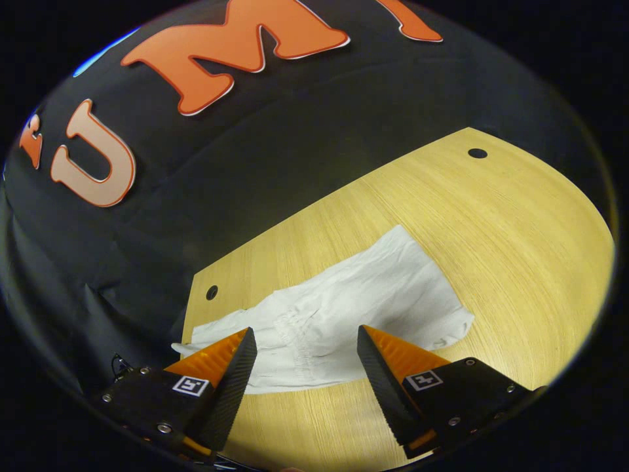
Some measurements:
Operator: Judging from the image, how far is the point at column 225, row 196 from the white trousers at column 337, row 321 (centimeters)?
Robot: 39.4
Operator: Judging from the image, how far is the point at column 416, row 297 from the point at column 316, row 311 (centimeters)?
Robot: 16.0
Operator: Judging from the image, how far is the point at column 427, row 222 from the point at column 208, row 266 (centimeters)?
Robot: 65.1
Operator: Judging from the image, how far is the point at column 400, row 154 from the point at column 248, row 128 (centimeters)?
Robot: 38.5
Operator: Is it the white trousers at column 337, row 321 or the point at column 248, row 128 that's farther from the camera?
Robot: point at column 248, row 128
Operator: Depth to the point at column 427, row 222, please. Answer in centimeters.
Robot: 35.1
